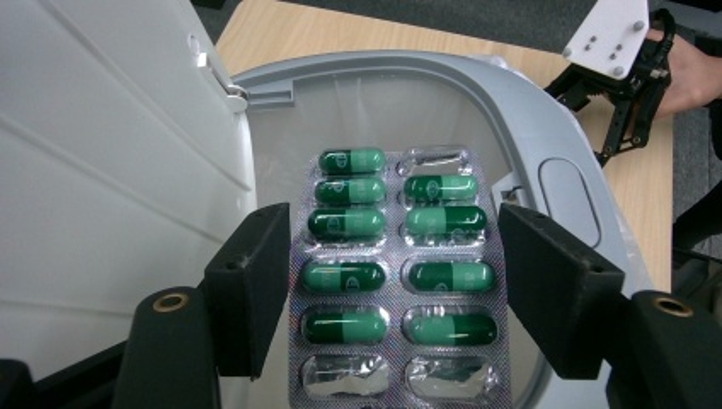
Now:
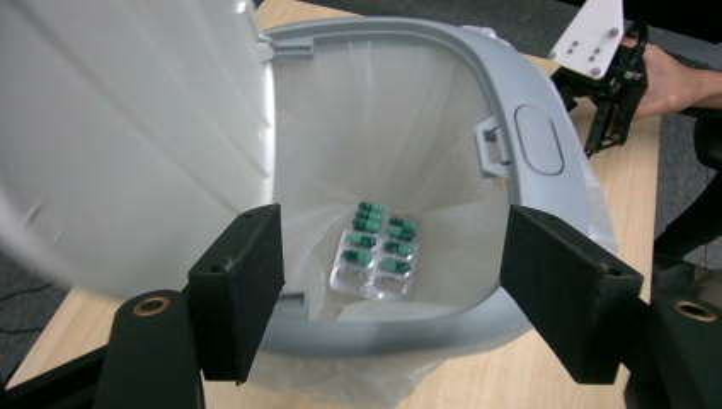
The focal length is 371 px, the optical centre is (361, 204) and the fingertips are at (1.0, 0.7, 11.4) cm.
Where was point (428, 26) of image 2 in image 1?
[427, 60]
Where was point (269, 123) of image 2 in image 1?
[249, 186]
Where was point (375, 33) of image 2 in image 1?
[365, 70]
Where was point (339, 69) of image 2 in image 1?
[326, 109]
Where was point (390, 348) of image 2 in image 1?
out of view
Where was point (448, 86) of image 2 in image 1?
[454, 121]
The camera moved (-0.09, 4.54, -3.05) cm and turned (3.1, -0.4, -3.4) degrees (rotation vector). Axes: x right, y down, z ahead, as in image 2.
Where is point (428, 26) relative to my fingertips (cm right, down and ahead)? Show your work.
Same point in image 1: (427, 60)
Lens distortion: small
With the camera's turn undone = (427, 60) rotated by (-3.1, 0.4, 3.4) degrees = (436, 87)
Disparity in y = 87 − 26 = 61 px
Pixels from centre = 87 − 204 = -117 px
Depth = (focal length × move down − pixels from centre × move ahead) ÷ disparity = (371 × 4.54 − (-117) × (-3.05)) ÷ 61 = (1684.34 − 356.85) ÷ 61 = 1327.49 ÷ 61 = 21.8 cm
Right of the camera = (x − centre x) × depth ÷ focal length = (428 − 361) × 21.8 ÷ 371 = 3.9 cm
Down from the camera = (y − centre y) × depth ÷ focal length = (26 − 204) × 21.8 ÷ 371 = -10.5 cm
From the fingertips = (right, down, depth) − fingertips = (3.9, -10.5, 21.8) − (1.0, 0.7, 11.4) = (2.9, -11.2, 10.4) cm
Would closing now pinch that exact spot? no
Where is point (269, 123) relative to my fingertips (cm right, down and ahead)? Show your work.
Same point in image 1: (249, 186)
Lens distortion: small
With the camera's turn undone = (249, 186) rotated by (-3.1, 0.4, 3.4) degrees = (253, 200)
Disparity in y = 200 − 123 = 77 px
Pixels from centre = 200 − 204 = -4 px
Depth = (focal length × move down − pixels from centre × move ahead) ÷ disparity = (371 × 4.54 − (-4) × (-3.05)) ÷ 77 = (1684.34 − 12.2) ÷ 77 = 1672.14 ÷ 77 = 21.7 cm
Right of the camera = (x − centre x) × depth ÷ focal length = (269 − 361) × 21.7 ÷ 371 = -5.4 cm
Down from the camera = (y − centre y) × depth ÷ focal length = (123 − 204) × 21.7 ÷ 371 = -4.7 cm
From the fingertips = (right, down, depth) − fingertips = (-5.4, -4.7, 21.7) − (1.0, 0.7, 11.4) = (-6.4, -5.4, 10.3) cm
Would closing now pinch that exact spot? no
